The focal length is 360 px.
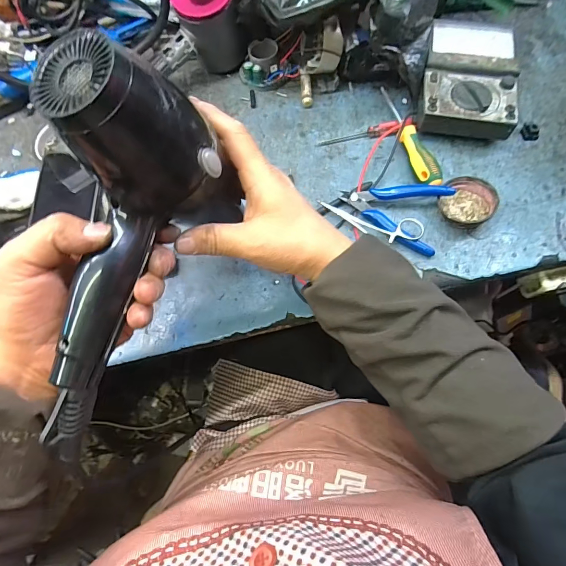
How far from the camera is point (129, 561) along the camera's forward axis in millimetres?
229

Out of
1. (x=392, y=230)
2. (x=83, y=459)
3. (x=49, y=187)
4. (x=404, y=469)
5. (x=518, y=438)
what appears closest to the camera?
(x=518, y=438)

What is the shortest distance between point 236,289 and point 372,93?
1.097 ft

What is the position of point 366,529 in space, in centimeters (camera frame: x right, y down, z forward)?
(5.1, 15.2, 22.4)

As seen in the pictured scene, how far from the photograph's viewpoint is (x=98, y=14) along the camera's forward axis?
1.848 ft

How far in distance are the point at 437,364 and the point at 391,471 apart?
0.134m

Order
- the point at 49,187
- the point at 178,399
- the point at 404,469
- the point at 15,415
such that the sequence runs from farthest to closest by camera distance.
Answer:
the point at 178,399 → the point at 49,187 → the point at 404,469 → the point at 15,415

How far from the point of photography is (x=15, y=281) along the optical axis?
0.220 m

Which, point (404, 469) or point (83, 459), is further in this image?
point (83, 459)

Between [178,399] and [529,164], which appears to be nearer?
[529,164]

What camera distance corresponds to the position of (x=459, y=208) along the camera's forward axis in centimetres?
42.7

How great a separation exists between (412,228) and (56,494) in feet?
3.679

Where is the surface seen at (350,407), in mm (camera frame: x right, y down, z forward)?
(72, 134, 390)

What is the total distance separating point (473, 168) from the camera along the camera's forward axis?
45.1 centimetres

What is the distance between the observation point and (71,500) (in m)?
0.985

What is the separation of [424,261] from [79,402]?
14.03 inches

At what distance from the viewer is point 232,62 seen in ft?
1.696

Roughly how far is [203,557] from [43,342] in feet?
0.554

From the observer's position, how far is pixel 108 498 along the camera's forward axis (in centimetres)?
100.7

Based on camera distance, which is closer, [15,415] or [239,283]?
[15,415]

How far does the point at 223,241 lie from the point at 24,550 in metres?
0.289

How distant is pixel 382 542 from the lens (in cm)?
21.7

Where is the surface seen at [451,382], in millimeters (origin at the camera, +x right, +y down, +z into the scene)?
(132, 78, 284)
